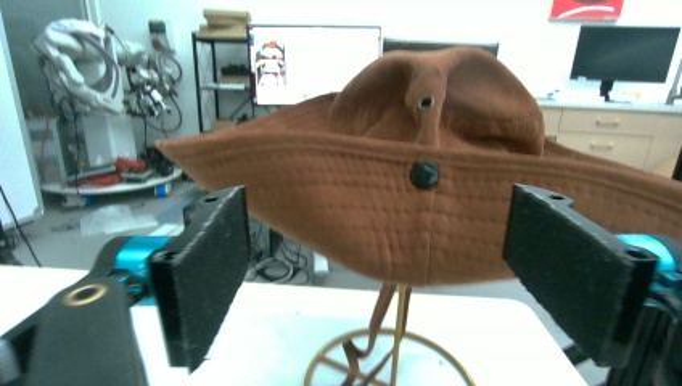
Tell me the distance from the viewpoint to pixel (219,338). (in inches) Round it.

15 inches

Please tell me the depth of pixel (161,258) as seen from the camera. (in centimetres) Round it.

6 centimetres

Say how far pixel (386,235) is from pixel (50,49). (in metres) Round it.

2.76 metres

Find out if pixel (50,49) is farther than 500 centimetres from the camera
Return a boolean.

false

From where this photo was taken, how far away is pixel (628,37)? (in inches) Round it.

91 inches

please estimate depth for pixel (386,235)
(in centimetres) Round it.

15 centimetres

